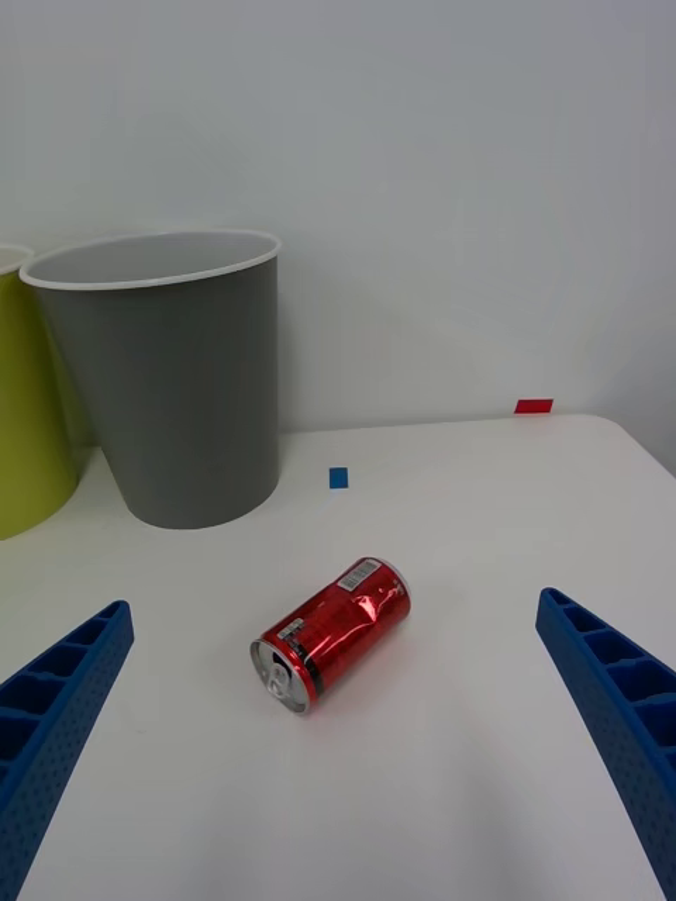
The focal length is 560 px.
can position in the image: (333, 632)
